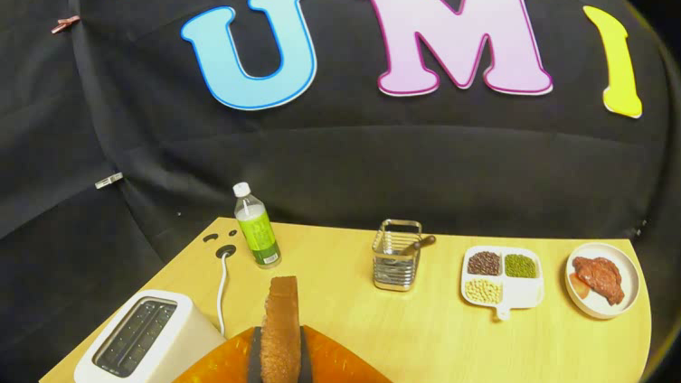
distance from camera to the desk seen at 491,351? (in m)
0.331m
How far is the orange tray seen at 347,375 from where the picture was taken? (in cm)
9.0cm
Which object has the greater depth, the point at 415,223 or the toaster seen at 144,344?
the point at 415,223
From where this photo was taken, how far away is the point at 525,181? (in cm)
53.8cm
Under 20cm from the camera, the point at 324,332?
no
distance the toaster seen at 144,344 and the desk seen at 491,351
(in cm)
46.4cm
